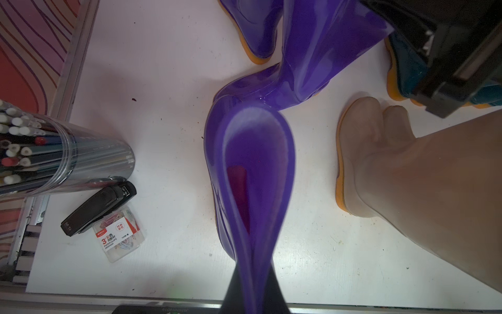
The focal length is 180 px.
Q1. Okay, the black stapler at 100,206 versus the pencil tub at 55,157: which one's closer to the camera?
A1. the pencil tub

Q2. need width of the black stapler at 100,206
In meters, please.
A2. 0.034 m

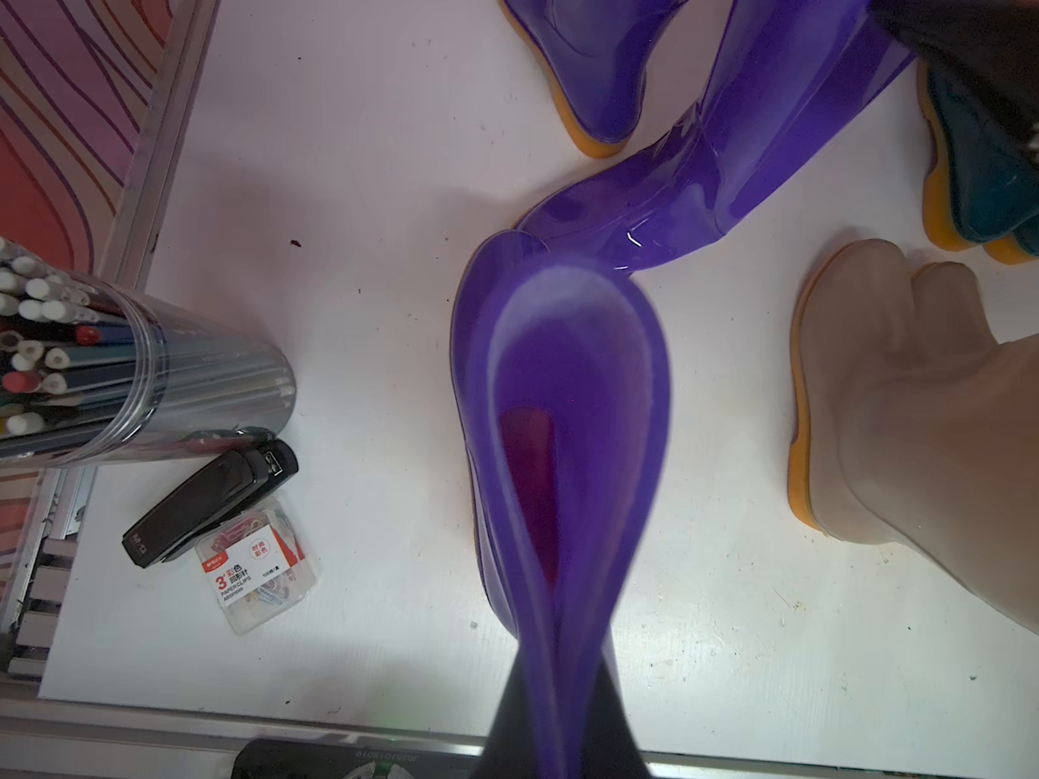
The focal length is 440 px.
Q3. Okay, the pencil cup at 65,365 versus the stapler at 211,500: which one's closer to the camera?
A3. the pencil cup

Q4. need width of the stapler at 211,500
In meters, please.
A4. 0.035 m

